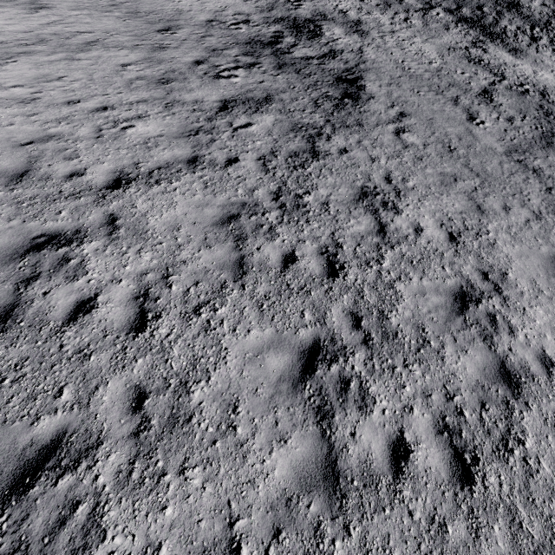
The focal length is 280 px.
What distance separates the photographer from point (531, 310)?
666 centimetres

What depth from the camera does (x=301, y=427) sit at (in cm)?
434

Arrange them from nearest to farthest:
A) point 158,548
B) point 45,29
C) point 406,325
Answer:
point 158,548 → point 406,325 → point 45,29

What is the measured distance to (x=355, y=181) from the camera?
891cm

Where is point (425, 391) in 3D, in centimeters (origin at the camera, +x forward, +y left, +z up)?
(501, -267, -206)

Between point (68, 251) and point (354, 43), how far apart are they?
69.3 feet

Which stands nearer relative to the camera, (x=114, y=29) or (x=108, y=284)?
(x=108, y=284)

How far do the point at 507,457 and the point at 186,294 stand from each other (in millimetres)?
6216

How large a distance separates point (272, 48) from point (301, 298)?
1667 centimetres

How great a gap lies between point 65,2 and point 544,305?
84.0ft

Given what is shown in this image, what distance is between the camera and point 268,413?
4.38 m

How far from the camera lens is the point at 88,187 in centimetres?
681

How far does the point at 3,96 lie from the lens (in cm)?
867

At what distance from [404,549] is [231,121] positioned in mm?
11623

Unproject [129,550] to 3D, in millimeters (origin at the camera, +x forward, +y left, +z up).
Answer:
(3254, 1734, -3198)

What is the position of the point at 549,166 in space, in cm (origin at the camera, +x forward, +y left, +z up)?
(1169, -1145, 469)

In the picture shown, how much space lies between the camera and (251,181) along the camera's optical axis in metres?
8.02

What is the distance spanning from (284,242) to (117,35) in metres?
15.1

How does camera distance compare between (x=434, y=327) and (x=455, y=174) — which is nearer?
(x=434, y=327)

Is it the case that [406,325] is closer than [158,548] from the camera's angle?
No

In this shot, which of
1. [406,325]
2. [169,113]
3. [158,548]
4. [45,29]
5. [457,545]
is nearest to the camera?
[158,548]

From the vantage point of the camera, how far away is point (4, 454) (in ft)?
11.8

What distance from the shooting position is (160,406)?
4.20m
